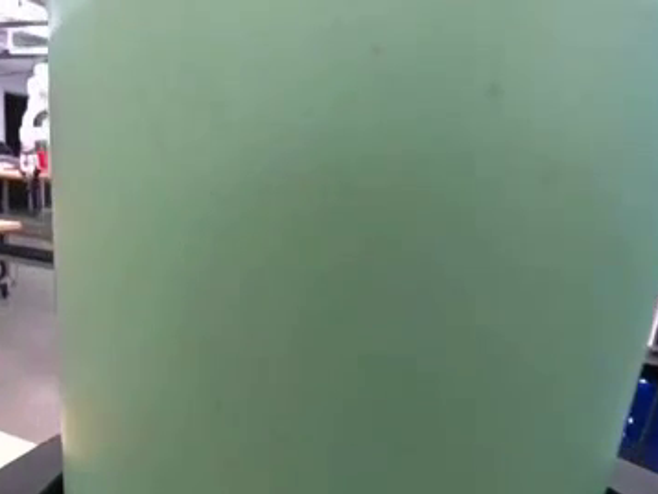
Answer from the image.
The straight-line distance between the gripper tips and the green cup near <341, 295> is 64 mm.
